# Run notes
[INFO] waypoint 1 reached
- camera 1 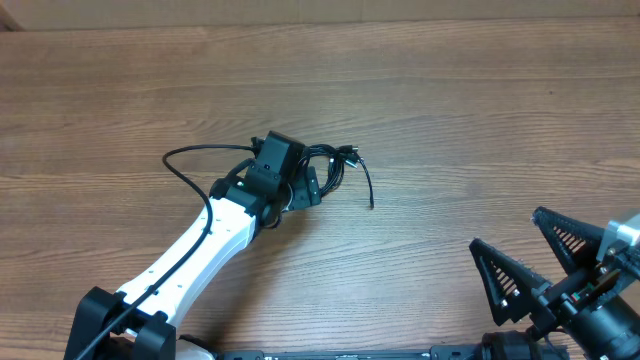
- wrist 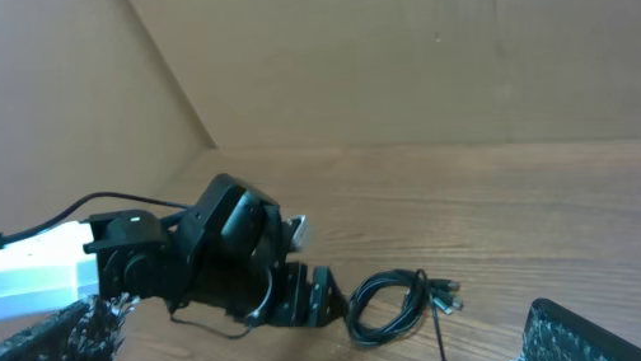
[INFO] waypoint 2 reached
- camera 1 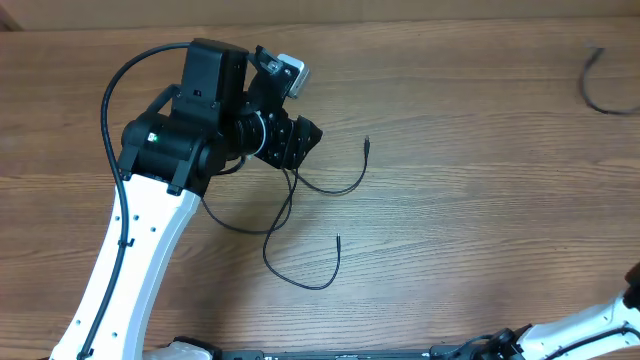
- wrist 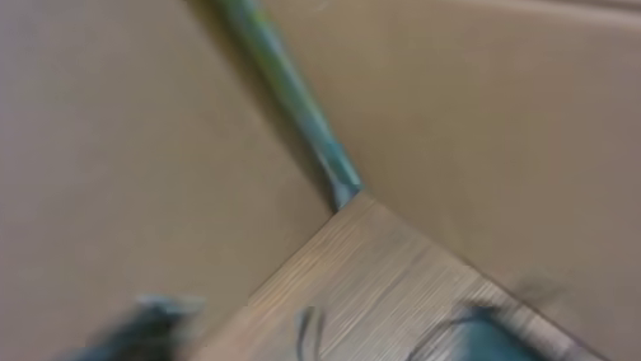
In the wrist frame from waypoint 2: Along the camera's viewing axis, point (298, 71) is 52cm out.
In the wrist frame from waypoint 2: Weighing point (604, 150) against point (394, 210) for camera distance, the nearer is point (604, 150).
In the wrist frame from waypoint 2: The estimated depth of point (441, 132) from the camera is 35cm.
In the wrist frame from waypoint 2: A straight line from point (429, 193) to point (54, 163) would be 41cm long.
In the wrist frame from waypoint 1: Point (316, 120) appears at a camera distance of 97cm.
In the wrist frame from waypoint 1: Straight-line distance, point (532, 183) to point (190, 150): 94cm.
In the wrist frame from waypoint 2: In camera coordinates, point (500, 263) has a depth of 48cm.
